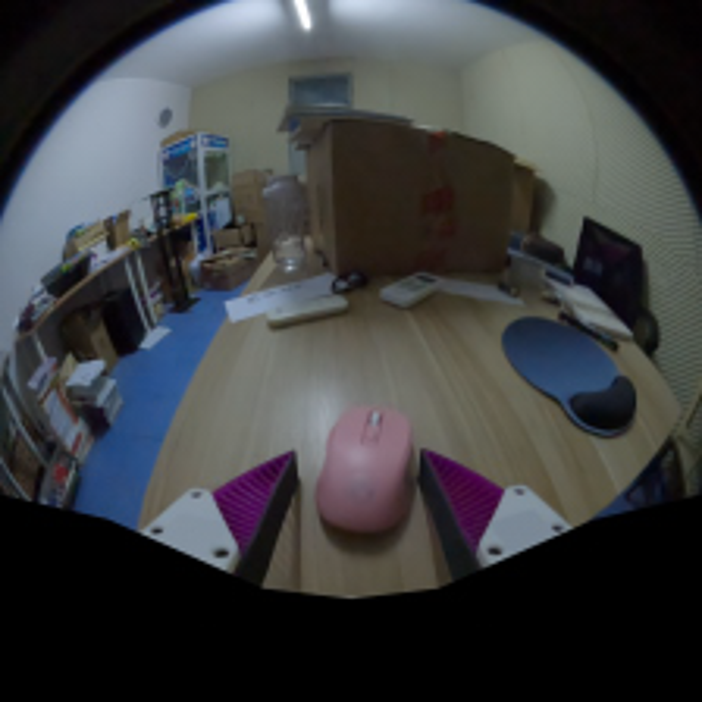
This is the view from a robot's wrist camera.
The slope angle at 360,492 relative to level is 25 degrees.
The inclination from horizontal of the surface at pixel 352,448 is 11 degrees.
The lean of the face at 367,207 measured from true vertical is 1 degree.
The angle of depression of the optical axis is 35 degrees.
